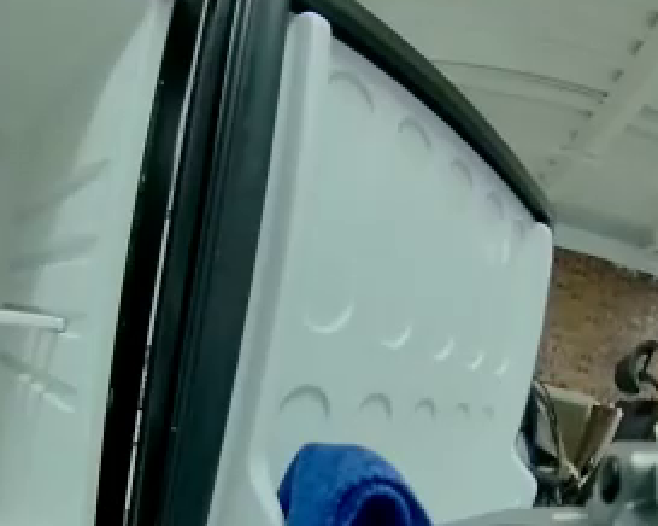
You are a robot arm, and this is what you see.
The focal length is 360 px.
(1) Where along the depth axis is the point at (116, 76), counting from the camera, in cm?
Solution: Looks like 18.3 cm.
(2) distance from camera to the point at (386, 339), in cm?
Solution: 23.8 cm.
(3) Tell me how far it is between the point at (116, 76) and the point at (386, 339). Report lengths in cm.
Solution: About 22.0 cm apart.
(4) I want to know how far the point at (107, 63) is from the camera. Report lengths in cm.
Solution: Looks like 19.1 cm.
(5) Need the closer of the point at (355, 143) and the point at (278, 408) to the camera.
Solution: The nearer one is the point at (278, 408).
(6) Quick check: how far is the point at (304, 63) from the point at (278, 408), in cm?
Solution: Looks like 16.9 cm.
(7) How far does the camera sit from the point at (304, 63), in cm?
Solution: Close to 18.1 cm.
